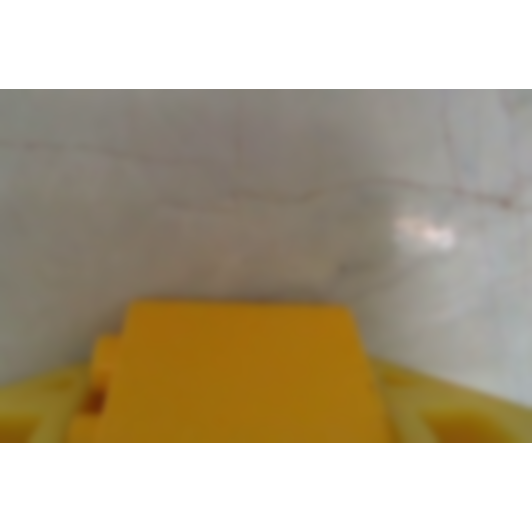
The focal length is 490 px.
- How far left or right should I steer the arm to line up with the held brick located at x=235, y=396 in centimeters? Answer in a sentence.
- I need to move sideways to line up with the held brick located at x=235, y=396, and the move is 0.1 centimeters right.
